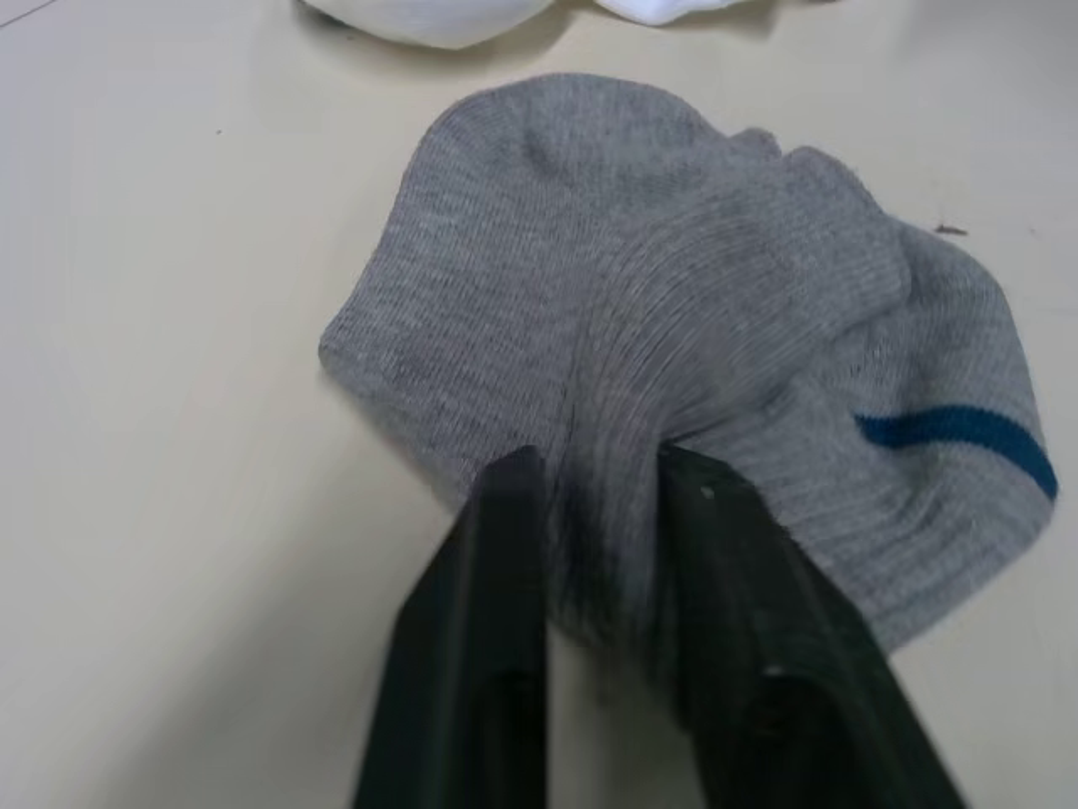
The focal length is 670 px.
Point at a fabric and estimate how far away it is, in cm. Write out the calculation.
Position in the image: (603, 278)
Edge pixels: (404, 178), (974, 590)
Size in pixels = √((974 - 404)² + (590 - 178)²) = 703 px
Real size ≈ 11.4 cm
Distance = focal length × real size / size in pixels = 670 × 11.4 / 703 = 10.9 cm
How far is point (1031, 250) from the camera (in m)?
0.137
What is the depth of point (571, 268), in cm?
11.3
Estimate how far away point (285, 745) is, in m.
0.086
